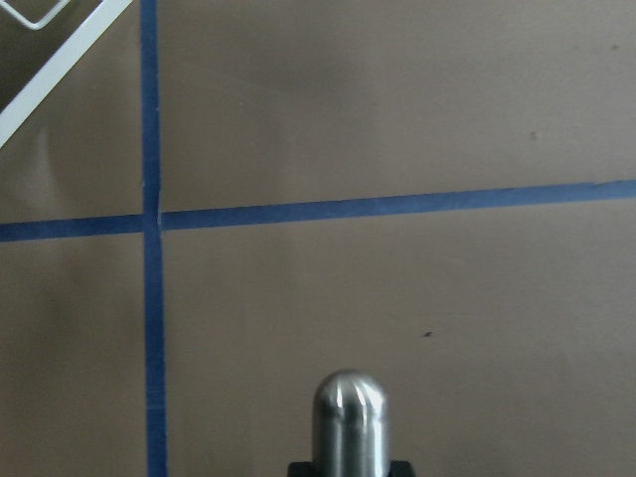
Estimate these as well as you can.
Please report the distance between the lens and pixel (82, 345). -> 22.6 centimetres.
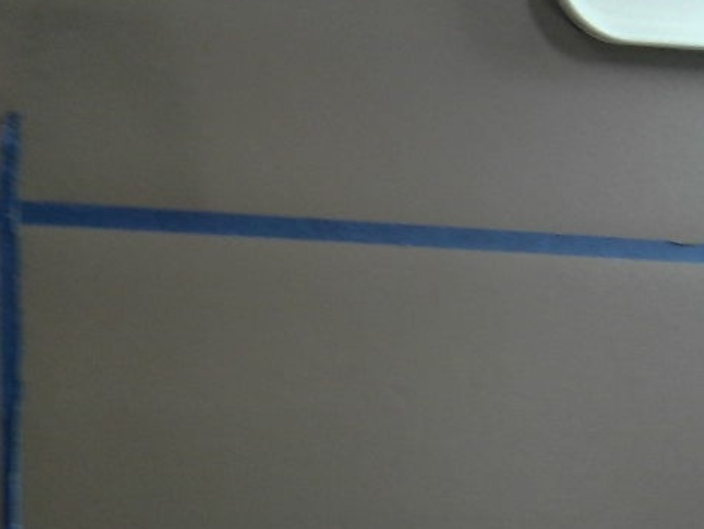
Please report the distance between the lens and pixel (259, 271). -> 30.7 centimetres.
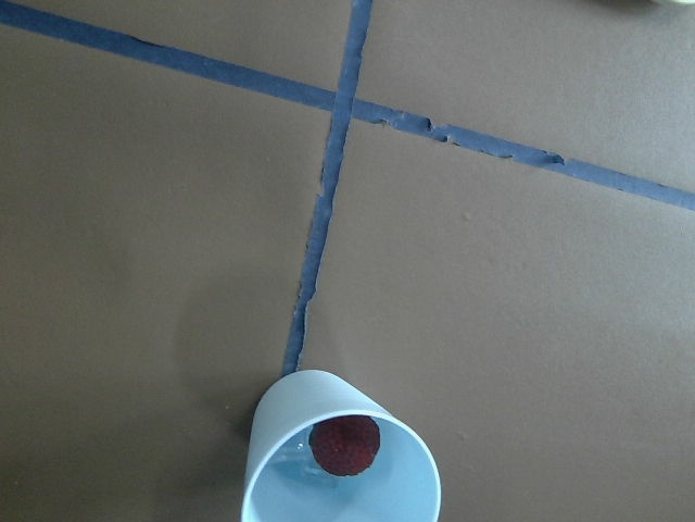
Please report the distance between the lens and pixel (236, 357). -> 25.6 centimetres.
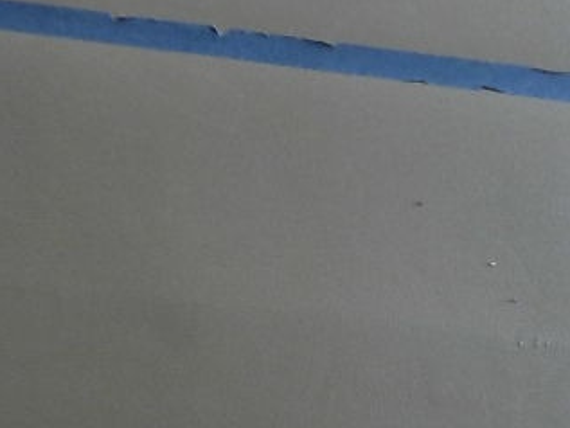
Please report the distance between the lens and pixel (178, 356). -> 24.3 centimetres.
